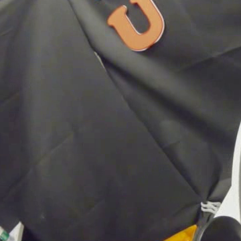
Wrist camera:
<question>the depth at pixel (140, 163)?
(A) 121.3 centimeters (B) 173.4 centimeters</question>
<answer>A</answer>
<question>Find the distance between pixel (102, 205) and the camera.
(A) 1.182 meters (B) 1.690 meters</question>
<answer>A</answer>
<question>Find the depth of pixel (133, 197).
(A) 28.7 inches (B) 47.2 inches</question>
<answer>B</answer>
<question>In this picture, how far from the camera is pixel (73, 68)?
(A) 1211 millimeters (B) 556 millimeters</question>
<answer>A</answer>
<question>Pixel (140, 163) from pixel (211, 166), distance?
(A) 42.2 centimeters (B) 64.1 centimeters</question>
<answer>A</answer>
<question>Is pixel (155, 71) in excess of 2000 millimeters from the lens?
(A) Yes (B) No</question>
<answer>B</answer>
